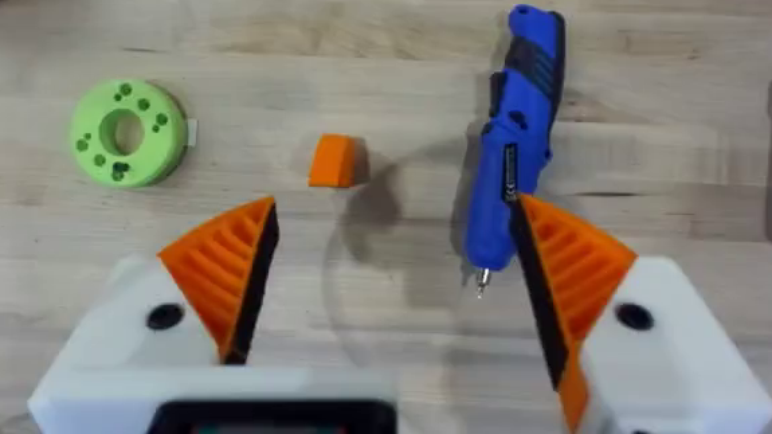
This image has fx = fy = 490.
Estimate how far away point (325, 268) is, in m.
0.410
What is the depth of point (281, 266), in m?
0.412
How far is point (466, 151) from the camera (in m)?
0.407
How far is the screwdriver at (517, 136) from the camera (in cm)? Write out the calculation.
True size: about 20.0 cm
Endpoints: (493, 271), (540, 10)
Size in the image = sqrt((540 - 493)^2 + (271 - 10)^2) = 265 px
Depth = focal length * true size / size in the image = 490 * 20.0 / 265 = 37.0 cm
